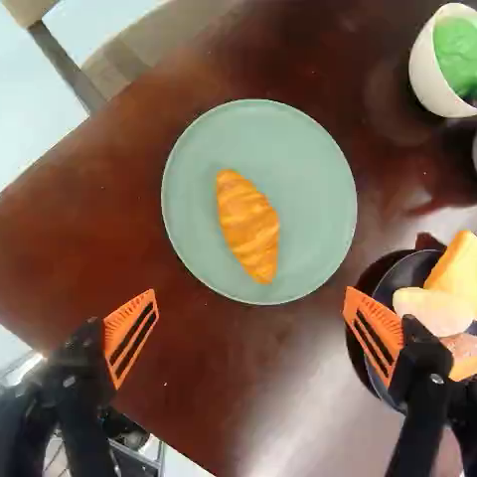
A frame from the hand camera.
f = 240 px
the plate width	256 millimeters
the croissant depth (from camera)	264 millimeters
the plate distance from lens	329 millimeters
distance from the croissant to the plate	131 millimeters
